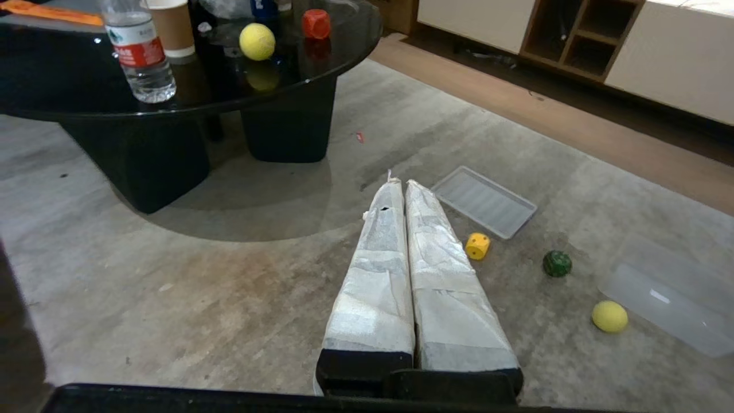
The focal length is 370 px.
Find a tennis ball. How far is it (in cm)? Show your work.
Location: (256, 35)
Opposite edges: (239, 41), (275, 41)
Apparent span = 275 - 239 = 36 px
Physical span ≈ 6.5 cm
Distance from the camera = focal length · physical span / apparent span = 370 · 6.5 / 36 = 66.8 cm
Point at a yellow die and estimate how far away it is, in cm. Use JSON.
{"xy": [477, 244], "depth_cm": 91.3}
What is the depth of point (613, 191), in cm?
115.7
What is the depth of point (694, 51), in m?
1.238
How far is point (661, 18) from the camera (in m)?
1.249
